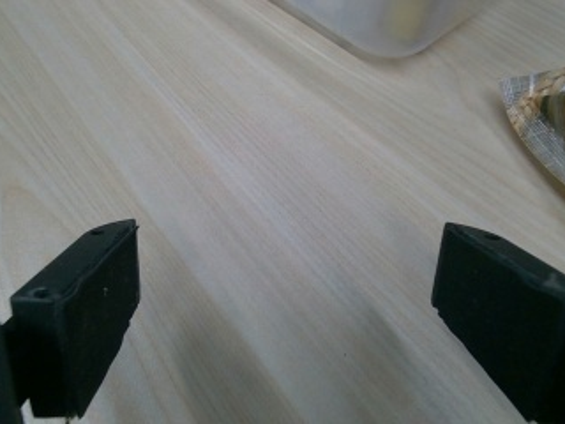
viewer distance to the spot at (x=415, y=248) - 13.4 cm
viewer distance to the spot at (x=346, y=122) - 16.1 cm
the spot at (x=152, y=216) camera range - 13.2 cm
